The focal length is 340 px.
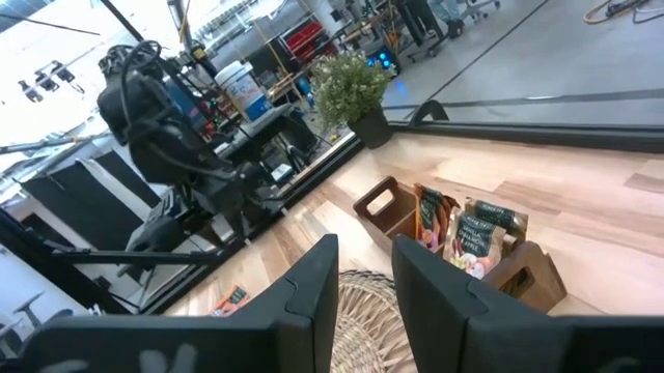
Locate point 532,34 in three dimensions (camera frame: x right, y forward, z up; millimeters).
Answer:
(1927, 3225, 1484)

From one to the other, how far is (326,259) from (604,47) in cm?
304.3

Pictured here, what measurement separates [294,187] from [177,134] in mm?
445

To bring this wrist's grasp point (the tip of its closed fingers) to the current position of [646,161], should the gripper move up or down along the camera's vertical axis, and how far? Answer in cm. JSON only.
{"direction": "up", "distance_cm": 4.4}

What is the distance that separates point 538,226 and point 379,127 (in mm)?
448

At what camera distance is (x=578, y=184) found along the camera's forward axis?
1.123 ft

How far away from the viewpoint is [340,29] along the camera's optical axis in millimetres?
4373

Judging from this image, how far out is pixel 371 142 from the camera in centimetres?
75.5

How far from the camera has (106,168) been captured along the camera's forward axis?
3860mm

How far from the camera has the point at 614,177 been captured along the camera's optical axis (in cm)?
32.3

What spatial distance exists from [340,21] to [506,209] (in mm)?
4625

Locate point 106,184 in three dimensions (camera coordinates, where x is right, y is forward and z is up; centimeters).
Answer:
(-259.0, 381.8, 3.7)

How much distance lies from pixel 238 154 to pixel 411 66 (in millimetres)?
4186

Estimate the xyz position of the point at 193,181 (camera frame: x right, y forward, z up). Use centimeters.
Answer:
(-18.9, 45.5, 0.9)

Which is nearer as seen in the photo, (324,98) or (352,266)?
(352,266)

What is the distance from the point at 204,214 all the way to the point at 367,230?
0.758 ft

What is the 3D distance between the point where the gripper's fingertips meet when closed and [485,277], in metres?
0.175

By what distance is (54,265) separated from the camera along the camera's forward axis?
0.641m

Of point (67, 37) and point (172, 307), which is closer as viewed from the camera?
point (172, 307)

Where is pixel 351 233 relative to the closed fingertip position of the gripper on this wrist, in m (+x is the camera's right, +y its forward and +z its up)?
(0.018, 0.424, -0.053)

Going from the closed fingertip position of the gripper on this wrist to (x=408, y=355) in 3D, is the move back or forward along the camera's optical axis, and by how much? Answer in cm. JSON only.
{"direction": "forward", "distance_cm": 18.6}

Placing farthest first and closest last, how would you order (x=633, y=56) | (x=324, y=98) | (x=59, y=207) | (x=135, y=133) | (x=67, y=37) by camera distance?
1. (x=67, y=37)
2. (x=59, y=207)
3. (x=633, y=56)
4. (x=324, y=98)
5. (x=135, y=133)

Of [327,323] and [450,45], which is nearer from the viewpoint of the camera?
[327,323]

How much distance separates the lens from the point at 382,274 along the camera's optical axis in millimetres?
404

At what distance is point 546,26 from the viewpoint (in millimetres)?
3176

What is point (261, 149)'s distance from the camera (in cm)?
120.4

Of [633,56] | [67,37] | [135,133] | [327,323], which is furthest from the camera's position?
[67,37]
